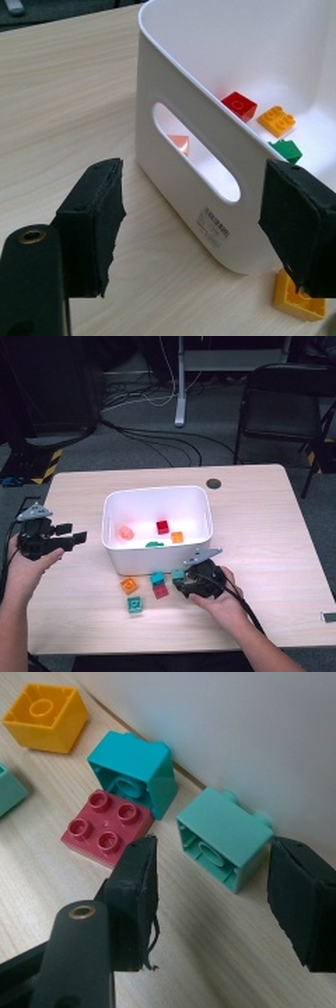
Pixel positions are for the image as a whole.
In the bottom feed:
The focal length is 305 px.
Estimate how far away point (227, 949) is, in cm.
12.1
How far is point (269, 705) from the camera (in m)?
0.077
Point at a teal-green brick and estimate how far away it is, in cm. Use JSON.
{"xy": [223, 840], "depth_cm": 10.8}
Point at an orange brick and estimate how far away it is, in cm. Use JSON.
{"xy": [45, 714], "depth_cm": 16.1}
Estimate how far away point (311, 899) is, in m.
0.073
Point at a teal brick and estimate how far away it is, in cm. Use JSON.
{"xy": [133, 770], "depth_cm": 12.6}
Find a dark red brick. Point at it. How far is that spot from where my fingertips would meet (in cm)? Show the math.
Where the fingertips would meet: pixel (211, 857), depth ≈ 11.2 cm
Dark red brick: pixel (107, 828), depth ≈ 14.0 cm
Forward = object depth - fingertip depth = 14.0 - 11.2 = 2.8 cm
Right of the fingertips ≈ -4.6 cm
Down from the fingertips ≈ -1.2 cm
Distance = √(forward² + right² + down²) = √(2.8² + (-4.6)² + (-1.2)²) = 5.5 cm
